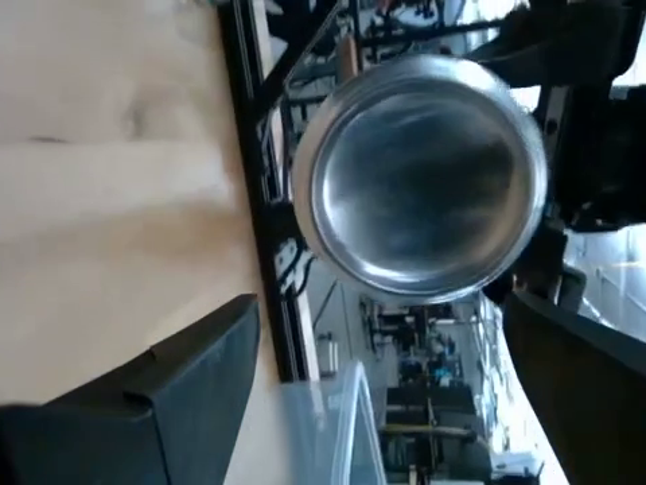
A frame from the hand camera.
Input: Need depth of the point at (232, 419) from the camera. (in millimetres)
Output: Its depth is about 88 mm.
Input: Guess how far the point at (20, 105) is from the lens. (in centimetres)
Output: It's about 23.8 cm away.
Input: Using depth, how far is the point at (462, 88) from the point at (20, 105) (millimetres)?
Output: I'd say 246 mm.
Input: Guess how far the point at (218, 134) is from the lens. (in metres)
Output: About 0.477 m.
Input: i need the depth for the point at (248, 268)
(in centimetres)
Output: That's 52.3 cm.
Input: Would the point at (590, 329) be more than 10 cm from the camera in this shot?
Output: No.
